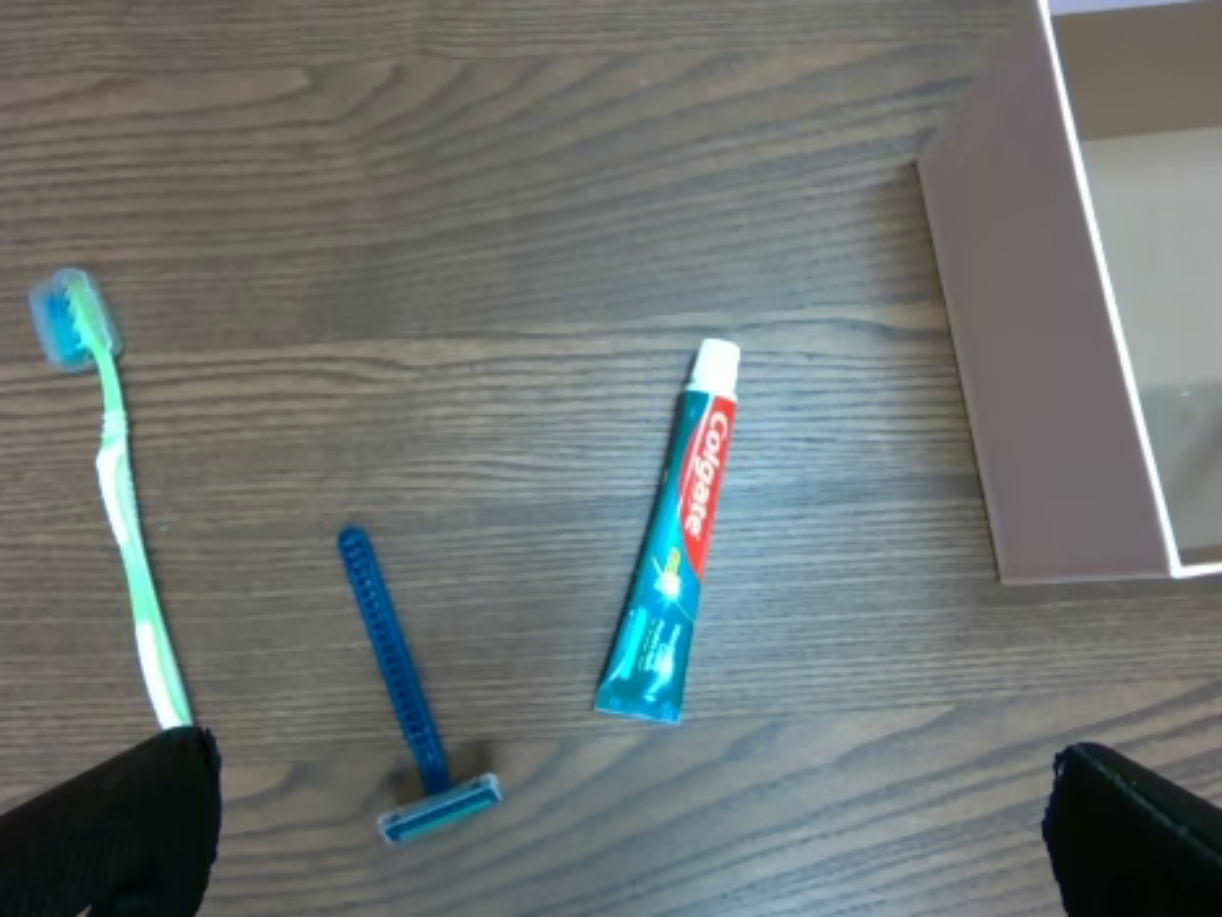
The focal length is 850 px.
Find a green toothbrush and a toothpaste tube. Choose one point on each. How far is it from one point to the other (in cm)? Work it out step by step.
Green toothbrush: pixel (71, 313), depth ≈ 32.2 cm
Toothpaste tube: pixel (644, 678), depth ≈ 31.4 cm
Offset in the image plane ≈ 25.9 cm
Depth offset = 32.2 - 31.4 = 0.8 cm
Distance = √(offset in the image plane² + depth offset²) = √(25.9² + 0.8²) = 25.9 cm
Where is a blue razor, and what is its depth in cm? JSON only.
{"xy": [454, 803], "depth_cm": 30.0}
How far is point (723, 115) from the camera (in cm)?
36.3
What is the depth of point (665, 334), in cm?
34.6
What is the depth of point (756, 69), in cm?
36.7
